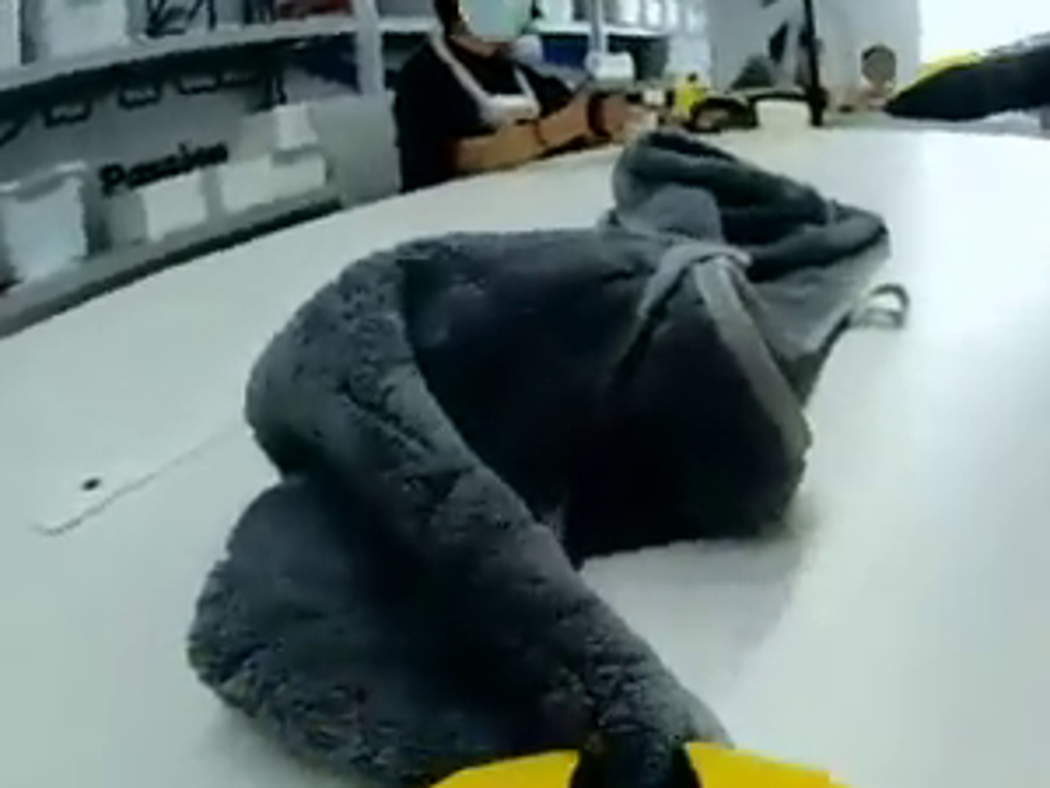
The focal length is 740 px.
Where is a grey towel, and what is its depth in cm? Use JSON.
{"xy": [491, 411], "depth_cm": 18.2}
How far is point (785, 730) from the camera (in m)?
0.13
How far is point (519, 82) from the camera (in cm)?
148.9
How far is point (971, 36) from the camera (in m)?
4.65
